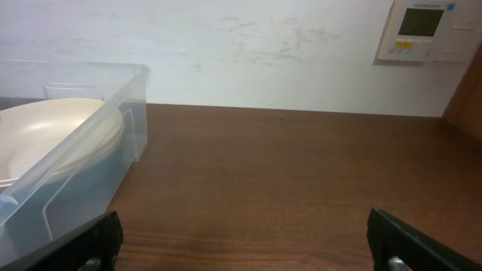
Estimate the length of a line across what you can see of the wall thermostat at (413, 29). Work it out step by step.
Actual size ≈ 14.3 cm
Edge pixels: (385, 29), (450, 31)
Apparent size = sqrt((450 - 385)^2 + (31 - 29)^2) = 65 px
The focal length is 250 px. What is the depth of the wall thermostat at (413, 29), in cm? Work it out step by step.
Depth = focal length * actual size / apparent size = 250 * 14.3 / 65 = 55.0 cm
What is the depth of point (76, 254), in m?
0.070
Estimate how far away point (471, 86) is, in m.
0.573
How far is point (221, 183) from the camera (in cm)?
37.0
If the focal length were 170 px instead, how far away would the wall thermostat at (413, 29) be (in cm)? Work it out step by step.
Depth = focal length * actual size / apparent size = 170 * 14.3 / 65 = 37.4 cm
